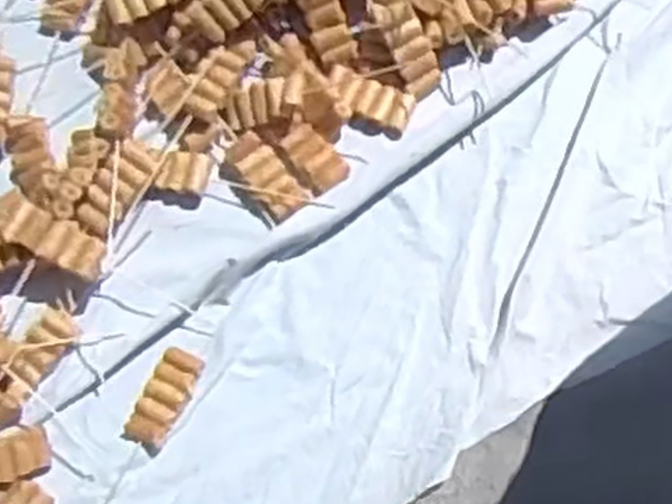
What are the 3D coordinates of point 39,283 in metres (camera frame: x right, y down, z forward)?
(-0.292, 0.033, 1.019)

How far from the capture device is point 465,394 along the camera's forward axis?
0.95 meters

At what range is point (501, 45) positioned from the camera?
104.8 centimetres

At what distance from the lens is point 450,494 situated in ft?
3.03

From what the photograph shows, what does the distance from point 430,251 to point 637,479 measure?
1.000ft

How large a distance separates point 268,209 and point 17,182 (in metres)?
0.25

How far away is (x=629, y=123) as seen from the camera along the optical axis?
1025 mm

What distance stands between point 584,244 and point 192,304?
1.308ft

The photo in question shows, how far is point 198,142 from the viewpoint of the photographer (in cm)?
104.3

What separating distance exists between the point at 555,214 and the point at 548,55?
0.18m

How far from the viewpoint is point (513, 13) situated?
3.425 ft

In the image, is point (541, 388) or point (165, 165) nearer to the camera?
point (541, 388)

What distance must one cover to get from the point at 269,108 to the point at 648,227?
1.339 feet

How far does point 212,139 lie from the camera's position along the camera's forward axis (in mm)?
1043

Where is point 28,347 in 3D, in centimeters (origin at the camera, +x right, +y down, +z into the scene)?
(-29.3, 9.4, 97.8)

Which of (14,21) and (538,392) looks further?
(14,21)

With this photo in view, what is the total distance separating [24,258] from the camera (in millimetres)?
985

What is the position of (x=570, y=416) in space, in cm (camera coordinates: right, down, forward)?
(22.7, 15.9, 93.1)

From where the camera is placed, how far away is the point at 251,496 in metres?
0.95

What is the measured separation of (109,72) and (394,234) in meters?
0.33
